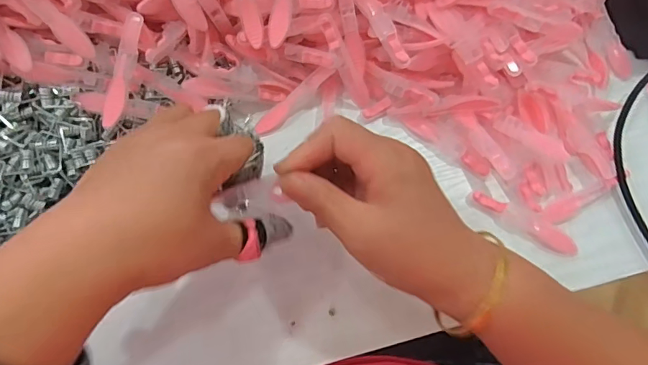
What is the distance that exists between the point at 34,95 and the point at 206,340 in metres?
0.202

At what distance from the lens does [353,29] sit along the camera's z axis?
32.5 cm

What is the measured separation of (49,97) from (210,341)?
0.194m

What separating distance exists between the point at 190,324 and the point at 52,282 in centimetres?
12.8

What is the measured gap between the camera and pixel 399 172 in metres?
0.234

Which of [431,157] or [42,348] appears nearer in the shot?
[42,348]

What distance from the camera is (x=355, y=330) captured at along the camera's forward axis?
0.306 meters

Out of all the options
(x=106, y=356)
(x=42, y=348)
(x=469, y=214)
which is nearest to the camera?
(x=42, y=348)

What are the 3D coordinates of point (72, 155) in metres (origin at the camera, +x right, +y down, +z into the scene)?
(-0.173, -0.019, 0.299)

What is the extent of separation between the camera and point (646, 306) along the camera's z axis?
1138 millimetres

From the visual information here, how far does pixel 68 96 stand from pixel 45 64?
0.98 inches

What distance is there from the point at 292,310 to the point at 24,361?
160 mm

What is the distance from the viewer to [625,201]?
1.131ft

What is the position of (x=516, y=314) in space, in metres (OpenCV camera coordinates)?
(0.095, 0.065, 0.240)

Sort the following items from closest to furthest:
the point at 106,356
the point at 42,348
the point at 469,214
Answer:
the point at 42,348 → the point at 106,356 → the point at 469,214

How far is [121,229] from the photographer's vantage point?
197 mm

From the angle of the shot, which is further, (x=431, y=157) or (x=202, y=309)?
(x=431, y=157)

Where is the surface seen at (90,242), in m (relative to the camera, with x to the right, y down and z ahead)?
(-0.101, 0.026, 0.190)

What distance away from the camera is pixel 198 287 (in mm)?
301

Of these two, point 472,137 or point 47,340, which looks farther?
point 472,137

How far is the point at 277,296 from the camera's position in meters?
0.305

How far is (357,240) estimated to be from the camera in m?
0.238

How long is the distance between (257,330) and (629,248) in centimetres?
26.9
